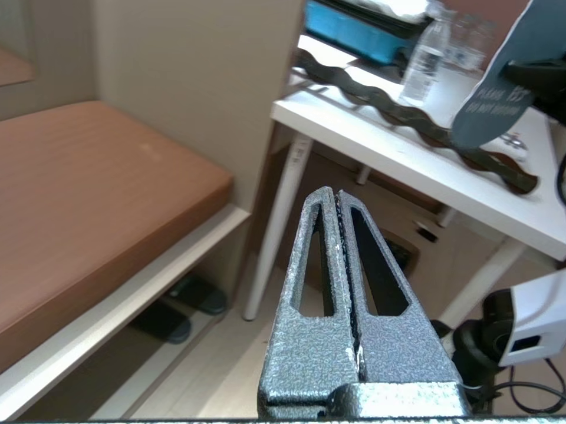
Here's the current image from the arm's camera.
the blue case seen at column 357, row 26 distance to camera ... 104.5cm.
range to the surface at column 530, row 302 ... 48.0cm.
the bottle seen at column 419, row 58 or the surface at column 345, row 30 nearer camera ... The bottle seen at column 419, row 58.
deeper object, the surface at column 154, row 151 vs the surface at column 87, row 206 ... The surface at column 154, row 151.
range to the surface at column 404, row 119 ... 74.5cm.
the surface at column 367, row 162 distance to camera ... 70.8cm.
